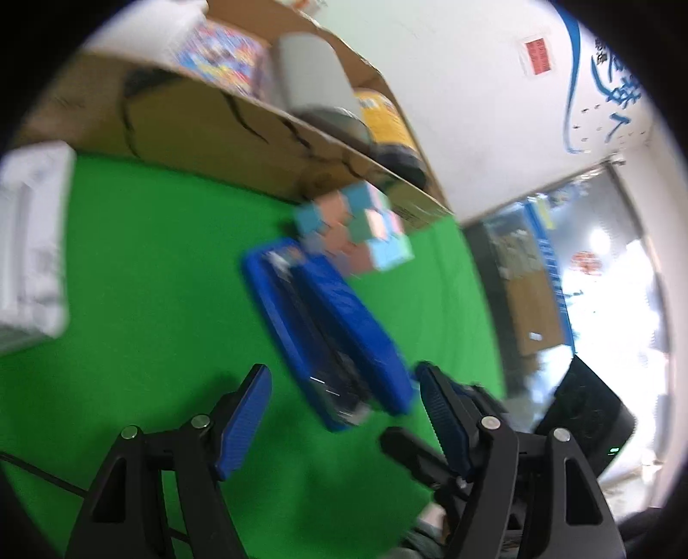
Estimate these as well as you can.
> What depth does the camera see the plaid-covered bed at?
No plaid-covered bed in this image
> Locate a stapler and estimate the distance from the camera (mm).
<327, 340>, 176 millimetres
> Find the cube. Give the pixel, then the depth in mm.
<357, 234>, 174 millimetres
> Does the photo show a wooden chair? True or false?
False
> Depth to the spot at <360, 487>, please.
181 millimetres
